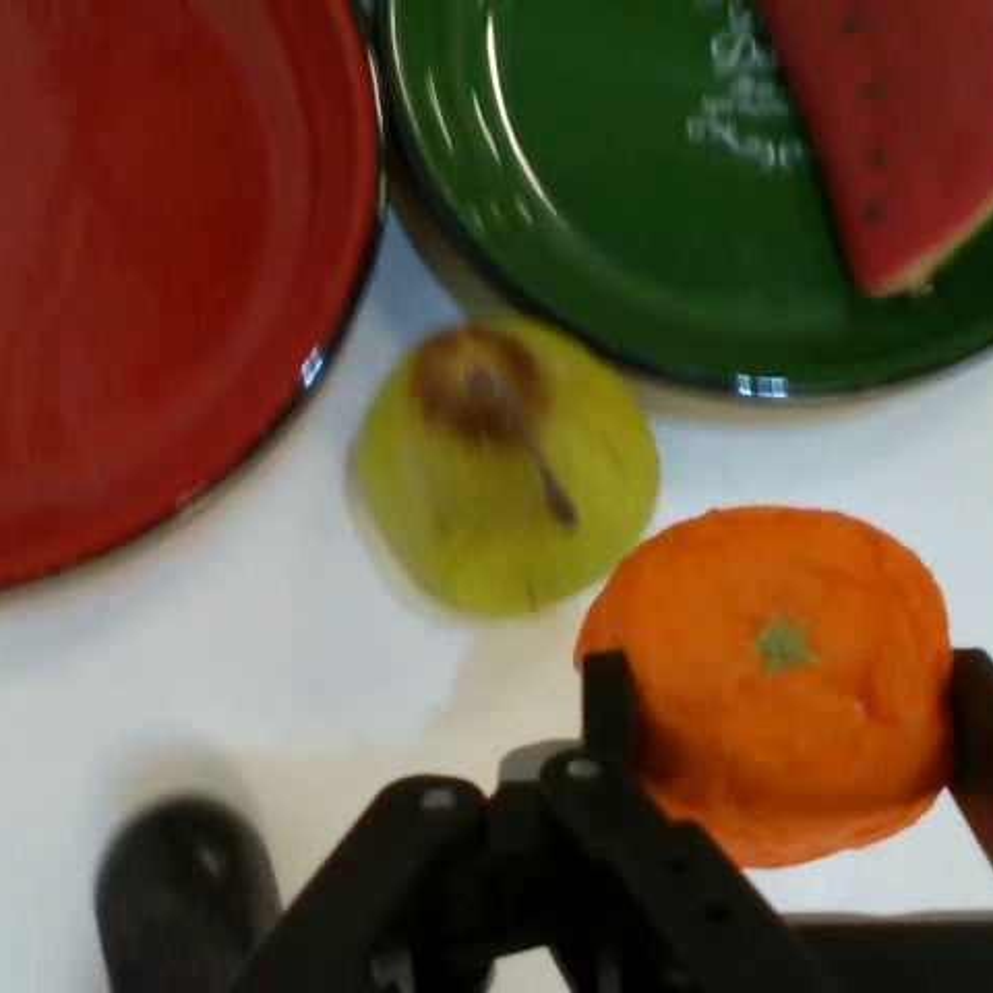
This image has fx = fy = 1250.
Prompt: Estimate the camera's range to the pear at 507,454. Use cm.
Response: Close to 27.4 cm.

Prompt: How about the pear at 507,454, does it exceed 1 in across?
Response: Yep.

